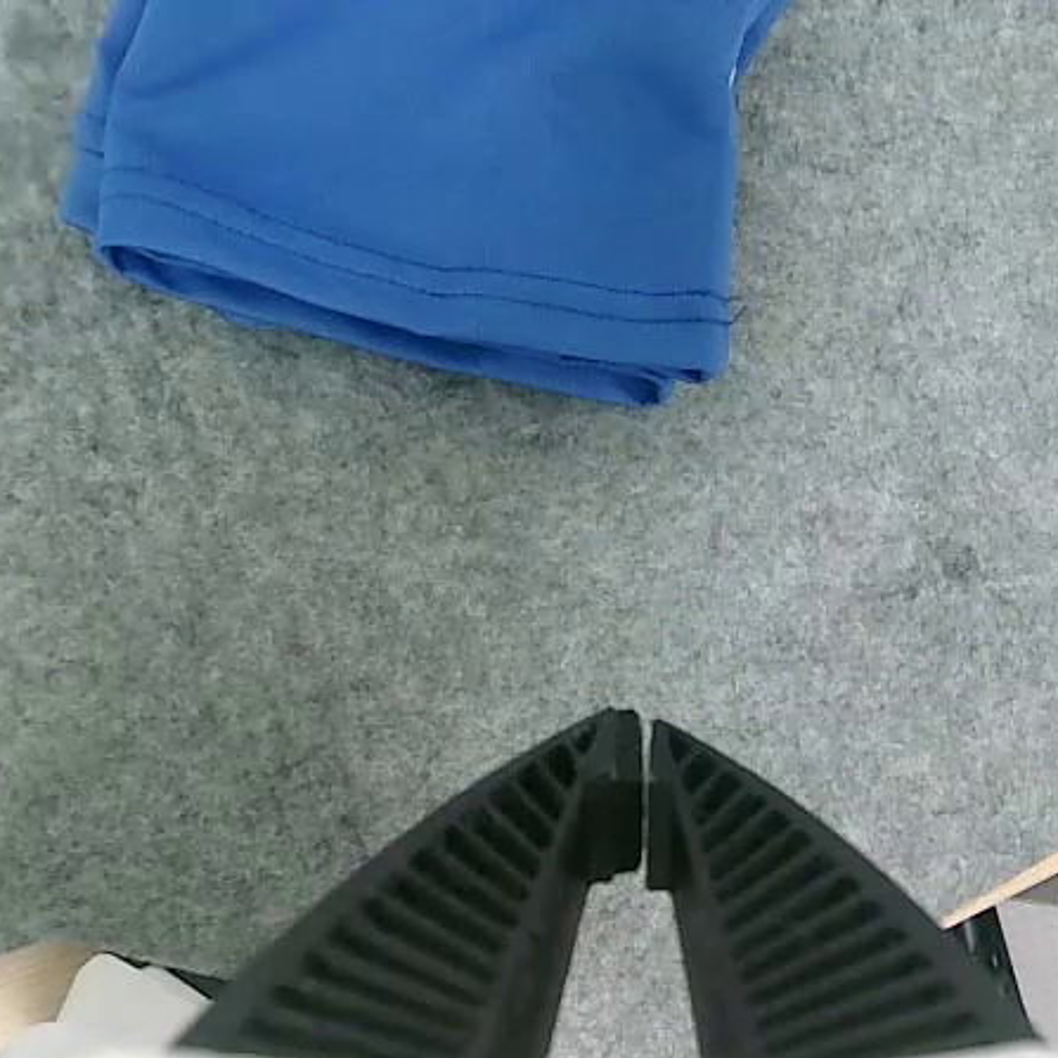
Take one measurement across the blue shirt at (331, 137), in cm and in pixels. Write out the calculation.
Physical size ≈ 14.1 cm
Edge pixels: (88, 95), (732, 207)
Size in the image = √((732 − 88)² + (207 − 95)²) = 654 px
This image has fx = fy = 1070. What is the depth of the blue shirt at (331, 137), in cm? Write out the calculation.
Depth = focal length × physical size / size in the image = 1070 × 14.1 / 654 = 23.1 cm
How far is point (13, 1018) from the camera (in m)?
0.241
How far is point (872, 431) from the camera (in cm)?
31.5
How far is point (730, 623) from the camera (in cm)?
30.0
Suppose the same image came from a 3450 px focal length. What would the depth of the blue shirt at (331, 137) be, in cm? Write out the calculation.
Depth = focal length × physical size / size in the image = 3450 × 14.1 / 654 = 74.4 cm
